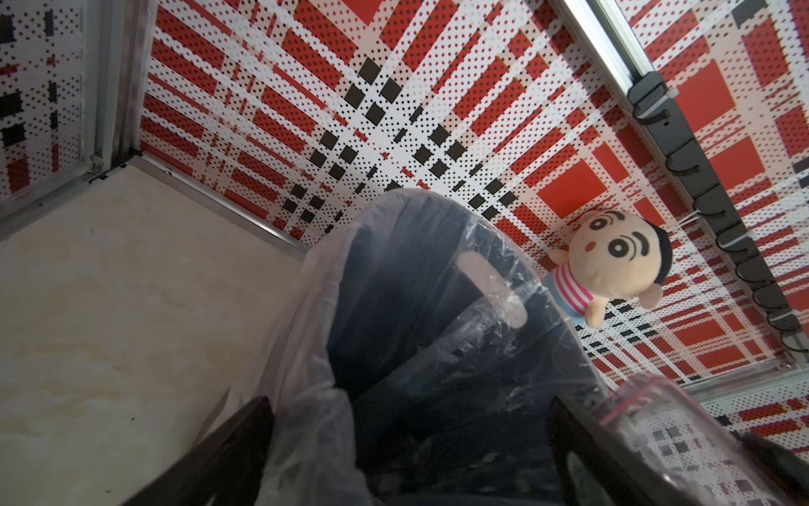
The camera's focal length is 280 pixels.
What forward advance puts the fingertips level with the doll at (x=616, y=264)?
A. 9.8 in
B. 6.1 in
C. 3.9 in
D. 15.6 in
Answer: A
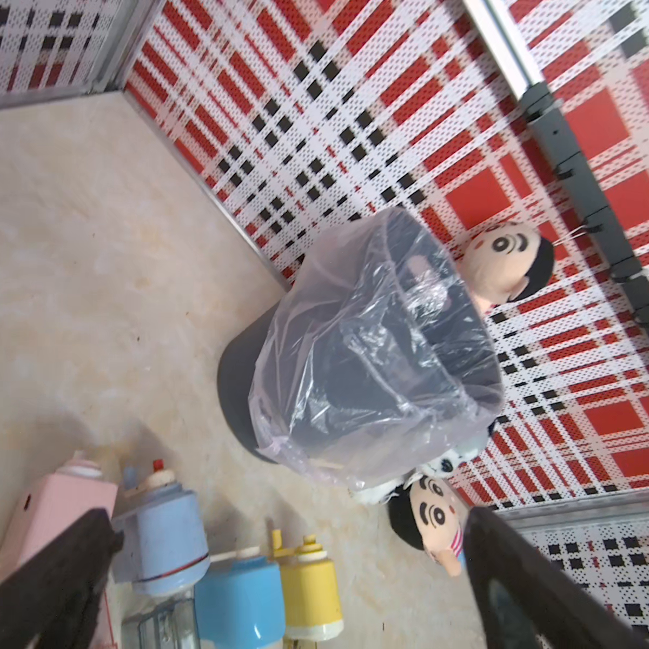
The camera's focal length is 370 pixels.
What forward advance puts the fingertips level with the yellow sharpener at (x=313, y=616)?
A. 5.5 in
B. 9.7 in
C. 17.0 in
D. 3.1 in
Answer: A
